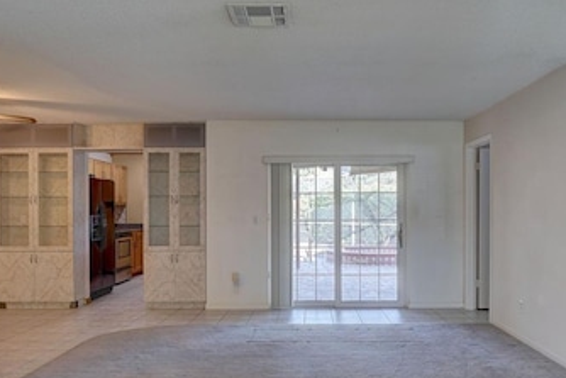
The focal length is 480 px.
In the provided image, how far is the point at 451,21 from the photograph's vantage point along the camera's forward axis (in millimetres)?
2969

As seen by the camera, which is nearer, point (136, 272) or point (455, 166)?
point (455, 166)

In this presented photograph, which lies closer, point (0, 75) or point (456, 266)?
point (0, 75)

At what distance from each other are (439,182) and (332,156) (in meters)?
1.44

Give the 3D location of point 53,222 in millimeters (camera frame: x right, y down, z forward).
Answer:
(-3085, 474, 6774)

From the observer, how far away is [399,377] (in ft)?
12.0

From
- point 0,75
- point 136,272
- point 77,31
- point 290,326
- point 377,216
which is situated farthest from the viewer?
point 136,272

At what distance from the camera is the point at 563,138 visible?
12.6 feet

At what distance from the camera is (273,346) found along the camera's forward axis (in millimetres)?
4600

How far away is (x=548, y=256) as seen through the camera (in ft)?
13.3

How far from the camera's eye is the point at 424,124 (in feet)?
20.6

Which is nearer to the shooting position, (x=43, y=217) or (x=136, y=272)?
(x=43, y=217)

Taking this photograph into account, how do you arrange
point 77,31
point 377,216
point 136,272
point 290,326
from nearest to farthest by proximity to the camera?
point 77,31, point 290,326, point 377,216, point 136,272

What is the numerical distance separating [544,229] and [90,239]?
5.86 metres

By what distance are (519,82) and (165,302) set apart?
498 centimetres

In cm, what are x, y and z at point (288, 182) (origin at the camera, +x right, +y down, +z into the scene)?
(10, -8, 641)

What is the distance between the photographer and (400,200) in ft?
20.6

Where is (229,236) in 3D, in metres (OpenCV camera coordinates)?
(-0.68, 0.63, 6.38)

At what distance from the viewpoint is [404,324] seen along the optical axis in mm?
5342

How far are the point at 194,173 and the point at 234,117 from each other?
3.38 feet

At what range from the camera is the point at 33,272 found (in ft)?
21.8

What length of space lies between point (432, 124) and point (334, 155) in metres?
1.36

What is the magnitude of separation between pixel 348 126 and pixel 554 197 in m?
2.89
